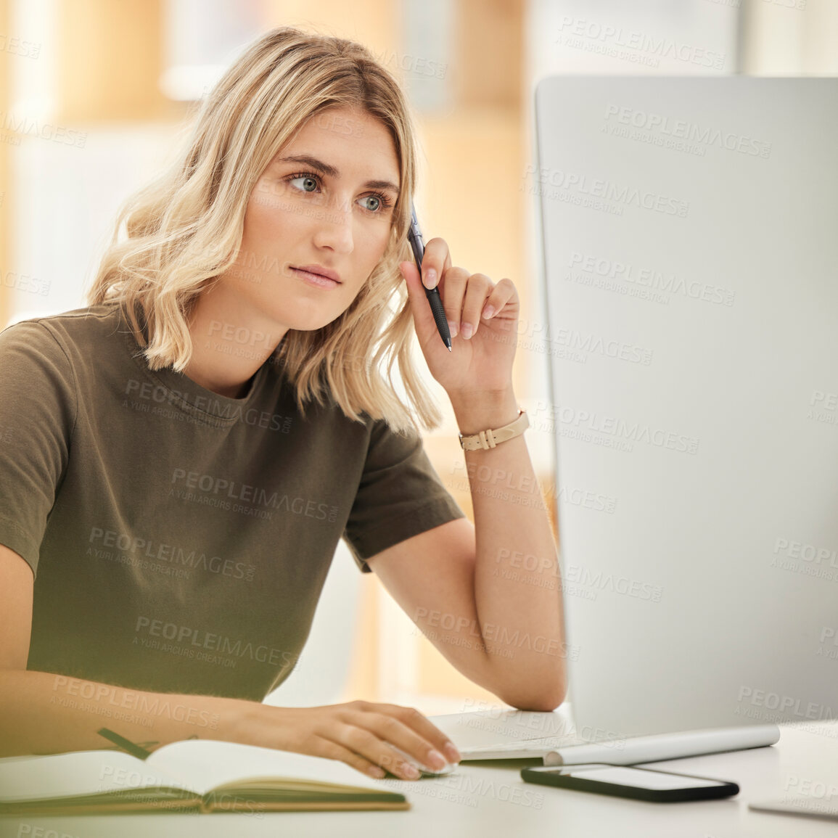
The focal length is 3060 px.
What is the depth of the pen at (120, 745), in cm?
212.9
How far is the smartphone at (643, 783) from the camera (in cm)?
205.5
